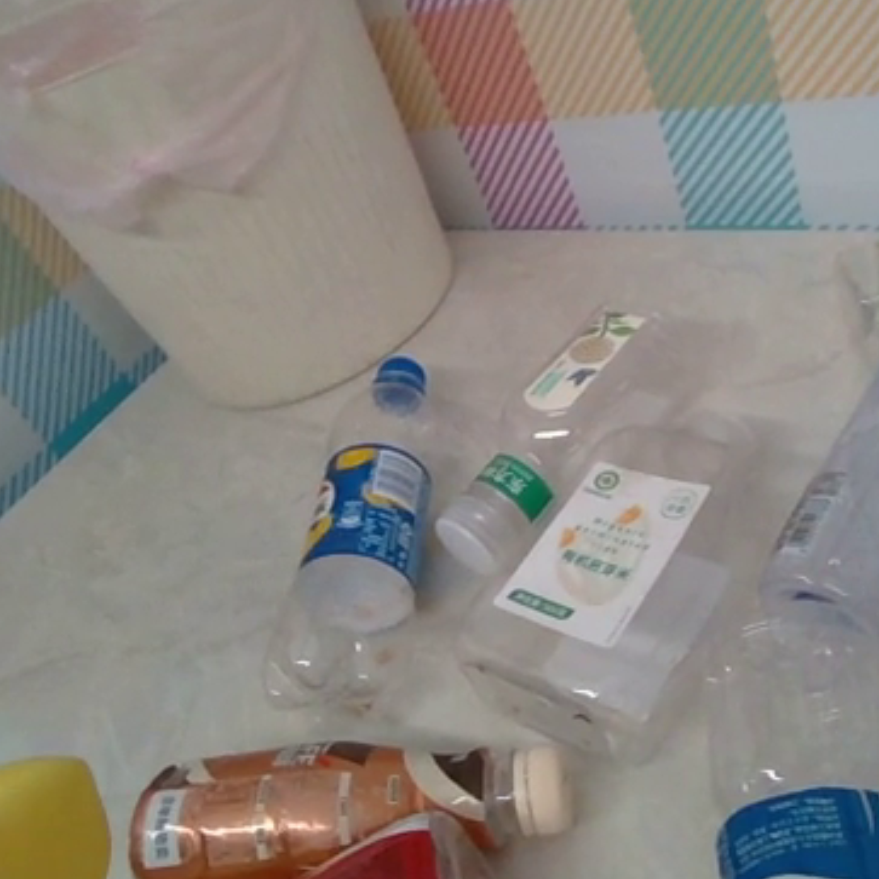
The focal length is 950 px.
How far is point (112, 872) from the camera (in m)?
0.421
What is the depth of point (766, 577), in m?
0.374
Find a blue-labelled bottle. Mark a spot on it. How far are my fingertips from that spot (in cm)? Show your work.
Where the fingertips would meet: pixel (575, 802), depth ≈ 9.3 cm
Blue-labelled bottle: pixel (359, 572), depth ≈ 43.8 cm
Forward = object depth - fingertip depth = 43.8 - 9.3 = 34.5 cm
Right of the fingertips ≈ -9.4 cm
Down from the fingertips ≈ 2.4 cm
Distance = √(forward² + right² + down²) = √(34.5² + (-9.4)² + 2.4²) = 35.8 cm
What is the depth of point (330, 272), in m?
0.595
